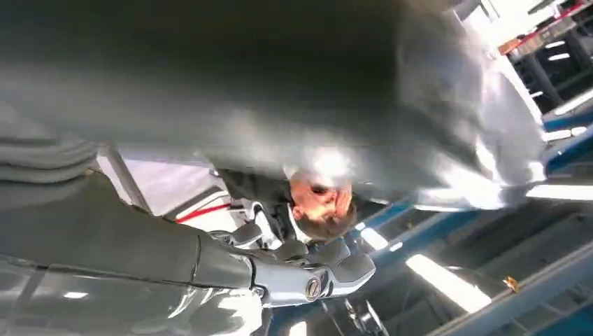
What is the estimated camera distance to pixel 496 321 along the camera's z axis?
6.631 feet

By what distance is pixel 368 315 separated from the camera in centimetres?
198.5

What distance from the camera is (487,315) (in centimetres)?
202.9

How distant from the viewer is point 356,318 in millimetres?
2013

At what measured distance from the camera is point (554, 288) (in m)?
2.009

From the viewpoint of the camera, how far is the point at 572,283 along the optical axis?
6.567 ft
